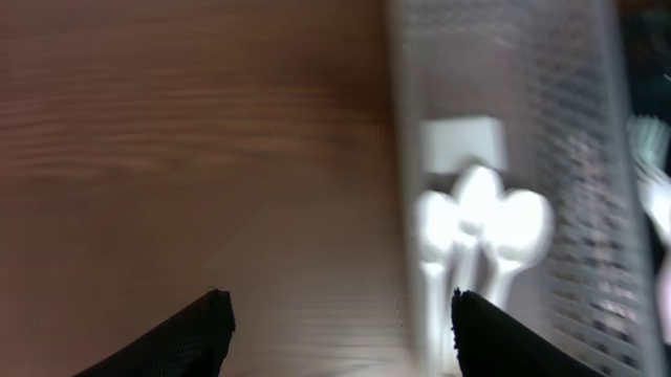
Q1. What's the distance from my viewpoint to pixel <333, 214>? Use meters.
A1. 0.293 m

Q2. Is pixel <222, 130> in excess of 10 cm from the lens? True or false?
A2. true

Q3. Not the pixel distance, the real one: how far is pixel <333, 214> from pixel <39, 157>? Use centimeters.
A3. 27.9 cm

